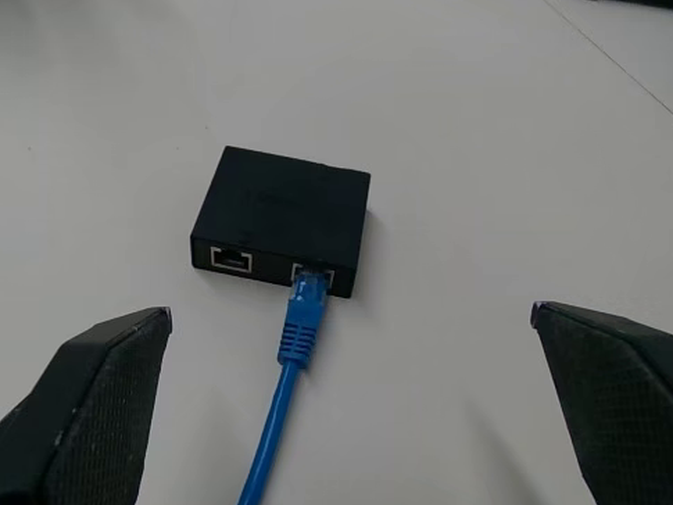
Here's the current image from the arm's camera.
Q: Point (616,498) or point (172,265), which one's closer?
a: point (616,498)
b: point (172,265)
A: a
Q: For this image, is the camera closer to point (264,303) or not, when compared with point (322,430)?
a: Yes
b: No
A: b
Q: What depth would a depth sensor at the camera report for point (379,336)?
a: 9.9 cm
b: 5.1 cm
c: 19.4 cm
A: c
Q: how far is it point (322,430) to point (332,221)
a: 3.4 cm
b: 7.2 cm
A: b
